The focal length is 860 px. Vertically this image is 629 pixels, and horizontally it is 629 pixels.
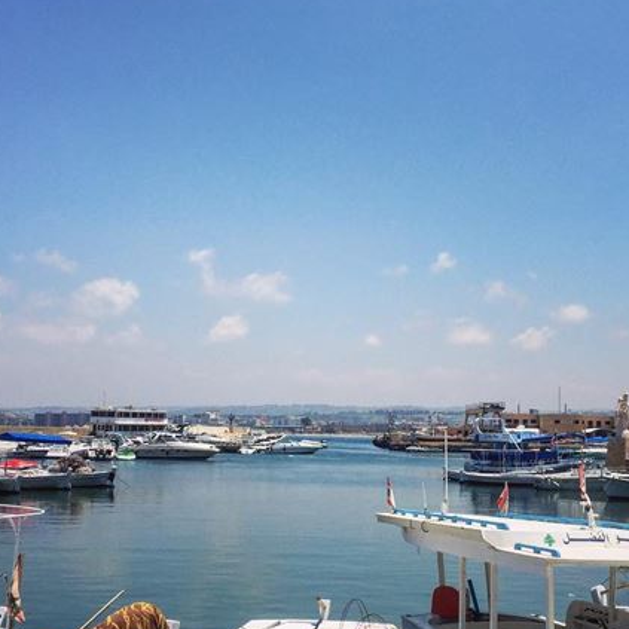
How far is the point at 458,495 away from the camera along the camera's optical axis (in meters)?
71.4

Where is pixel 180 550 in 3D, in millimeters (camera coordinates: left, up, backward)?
(5605, -9951, -36148)

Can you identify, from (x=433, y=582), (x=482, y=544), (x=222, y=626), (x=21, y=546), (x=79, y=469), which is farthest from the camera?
(x=79, y=469)

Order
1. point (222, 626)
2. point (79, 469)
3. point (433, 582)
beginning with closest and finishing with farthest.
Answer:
point (222, 626)
point (433, 582)
point (79, 469)

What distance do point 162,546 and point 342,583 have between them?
445 inches

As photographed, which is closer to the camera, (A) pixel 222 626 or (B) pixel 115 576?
(A) pixel 222 626

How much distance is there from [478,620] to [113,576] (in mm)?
16985

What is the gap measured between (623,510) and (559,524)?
49.0m

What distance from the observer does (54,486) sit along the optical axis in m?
63.1

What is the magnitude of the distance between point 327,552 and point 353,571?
4914 mm

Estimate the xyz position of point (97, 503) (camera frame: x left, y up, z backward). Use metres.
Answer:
(14.05, -12.28, -56.11)

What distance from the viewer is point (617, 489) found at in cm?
6684

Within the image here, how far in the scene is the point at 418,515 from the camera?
1615cm

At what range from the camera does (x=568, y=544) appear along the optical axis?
13.5 metres

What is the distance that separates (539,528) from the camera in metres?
13.9

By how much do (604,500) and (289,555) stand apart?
4382 cm

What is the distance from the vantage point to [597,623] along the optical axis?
1490 centimetres

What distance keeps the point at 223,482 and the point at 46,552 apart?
43419 millimetres

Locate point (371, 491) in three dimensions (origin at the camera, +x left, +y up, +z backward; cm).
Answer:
(-481, -1506, -7259)

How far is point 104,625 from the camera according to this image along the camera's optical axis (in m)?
14.0

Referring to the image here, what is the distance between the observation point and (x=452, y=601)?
653 inches

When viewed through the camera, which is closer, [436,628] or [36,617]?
[436,628]

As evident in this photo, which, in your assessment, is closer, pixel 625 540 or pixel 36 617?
pixel 625 540
